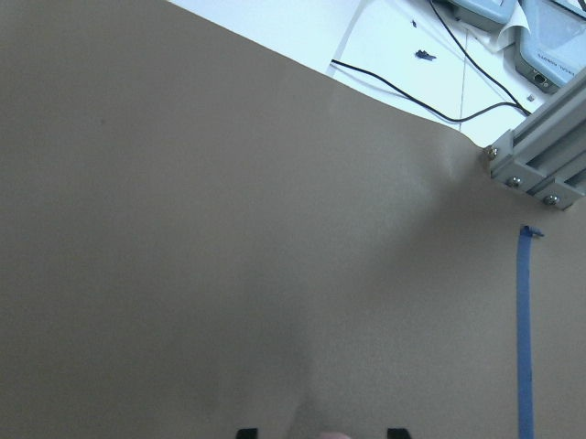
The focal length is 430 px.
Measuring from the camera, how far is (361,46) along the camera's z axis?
51.5 centimetres

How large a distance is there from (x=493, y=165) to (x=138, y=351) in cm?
26.5

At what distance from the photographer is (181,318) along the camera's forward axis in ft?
0.665

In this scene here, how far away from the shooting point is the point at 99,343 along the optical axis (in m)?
0.187

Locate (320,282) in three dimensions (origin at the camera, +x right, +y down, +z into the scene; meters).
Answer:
(0.015, 0.033, 0.234)

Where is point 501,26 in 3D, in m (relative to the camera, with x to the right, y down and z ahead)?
(0.293, -0.276, 0.599)

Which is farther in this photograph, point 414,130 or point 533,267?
point 414,130

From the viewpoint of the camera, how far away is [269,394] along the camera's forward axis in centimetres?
19.9

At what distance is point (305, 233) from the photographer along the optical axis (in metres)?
0.246

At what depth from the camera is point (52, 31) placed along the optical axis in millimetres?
257

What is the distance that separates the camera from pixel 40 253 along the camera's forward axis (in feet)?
0.646

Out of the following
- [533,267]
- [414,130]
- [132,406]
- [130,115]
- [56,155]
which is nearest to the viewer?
[132,406]

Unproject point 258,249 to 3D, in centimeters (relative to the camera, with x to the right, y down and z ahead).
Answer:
(-1.9, 1.5, 23.2)

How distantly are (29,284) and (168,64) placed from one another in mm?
159

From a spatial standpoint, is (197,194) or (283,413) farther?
(197,194)

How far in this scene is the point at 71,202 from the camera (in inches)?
8.36

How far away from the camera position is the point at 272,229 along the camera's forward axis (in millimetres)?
241

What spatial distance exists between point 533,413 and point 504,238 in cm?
11.1

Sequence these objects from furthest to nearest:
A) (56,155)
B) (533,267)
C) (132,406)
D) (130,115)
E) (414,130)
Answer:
1. (414,130)
2. (533,267)
3. (130,115)
4. (56,155)
5. (132,406)

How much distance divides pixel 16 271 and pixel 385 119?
247mm

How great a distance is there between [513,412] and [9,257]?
0.878 ft

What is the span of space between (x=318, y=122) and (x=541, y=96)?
46.0 centimetres

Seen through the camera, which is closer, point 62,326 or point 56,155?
point 62,326
